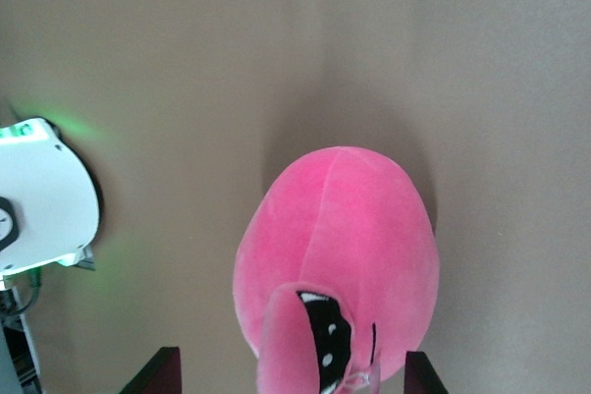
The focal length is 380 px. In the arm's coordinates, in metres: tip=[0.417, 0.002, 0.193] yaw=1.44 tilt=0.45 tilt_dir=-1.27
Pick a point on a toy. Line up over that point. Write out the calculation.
Toy: pixel (336, 286)
Going straight down, the gripper lands at: (298, 367)
Gap right in the picture ≈ 0.002 m
Gap up in the picture ≈ 0.022 m
Picture right, in the arm's axes = (cos(yaw), sin(yaw)) = (cos(1.44), sin(1.44)) = (0.130, 0.991)
Picture up, in the arm's axes = (-sin(yaw), cos(yaw)) = (-0.991, 0.130)
Move = gap right · picture right + gap up · picture up = 0.002 · (0.130, 0.991) + 0.022 · (-0.991, 0.130) = (-0.022, 0.005) m
Target = tip + move = (0.417, 0.002) + (-0.022, 0.005) = (0.395, 0.007) m
Distance to move = √((-0.022)² + 0.005²) = 0.023 m
Lined up before the move (within 0.02 m)? 0.023 ≥ 0.02, so no
